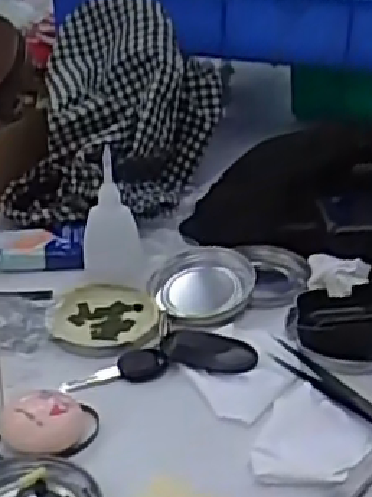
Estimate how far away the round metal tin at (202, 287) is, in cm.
61.0
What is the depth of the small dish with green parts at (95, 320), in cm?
59.5
